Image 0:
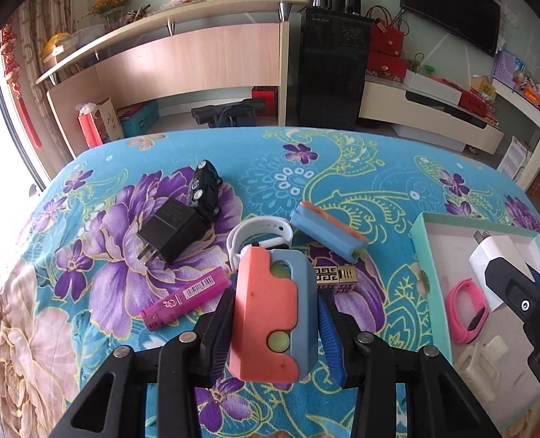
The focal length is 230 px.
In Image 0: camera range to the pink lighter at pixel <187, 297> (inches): 6.3
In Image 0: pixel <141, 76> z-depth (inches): 41.2
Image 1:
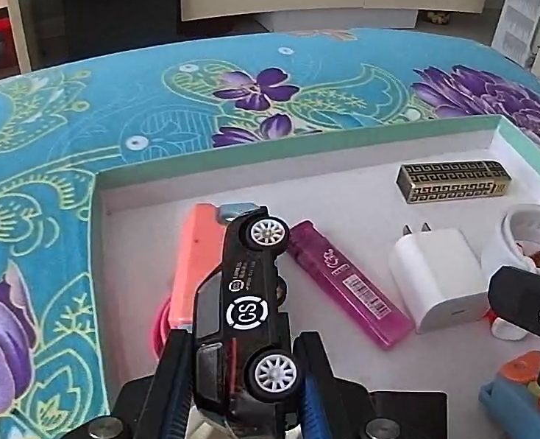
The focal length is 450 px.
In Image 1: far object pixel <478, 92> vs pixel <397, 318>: pixel <478, 92>
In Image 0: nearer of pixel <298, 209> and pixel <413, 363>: pixel <413, 363>
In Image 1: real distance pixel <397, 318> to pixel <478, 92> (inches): 11.0
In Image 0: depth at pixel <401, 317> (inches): 6.1
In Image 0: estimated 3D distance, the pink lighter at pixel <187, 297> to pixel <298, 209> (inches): 4.6
